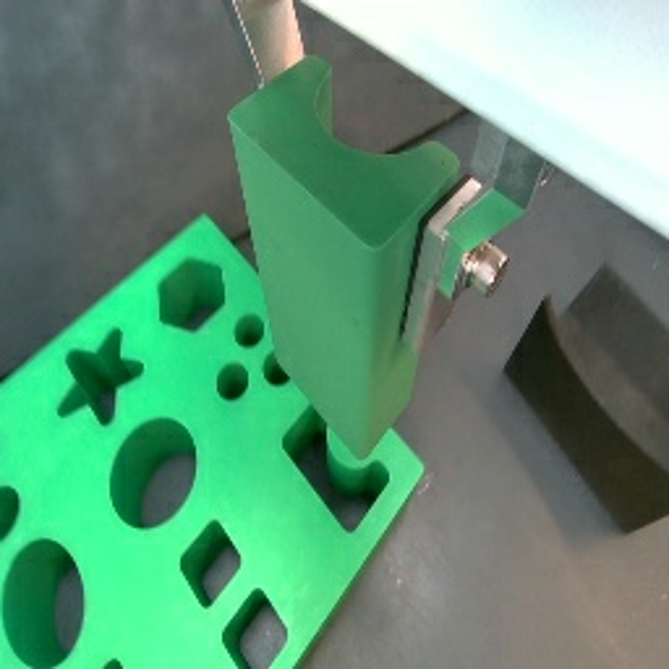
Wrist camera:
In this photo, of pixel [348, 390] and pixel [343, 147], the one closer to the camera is pixel [343, 147].
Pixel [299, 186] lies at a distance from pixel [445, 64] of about 53 mm.
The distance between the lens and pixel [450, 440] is 313 mm.
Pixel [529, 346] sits 301 mm from the camera.
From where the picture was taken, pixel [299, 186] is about 117 mm away.
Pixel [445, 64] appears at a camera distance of 73 mm.
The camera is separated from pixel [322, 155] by 121 mm.
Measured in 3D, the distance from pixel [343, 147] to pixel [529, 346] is 235 mm.
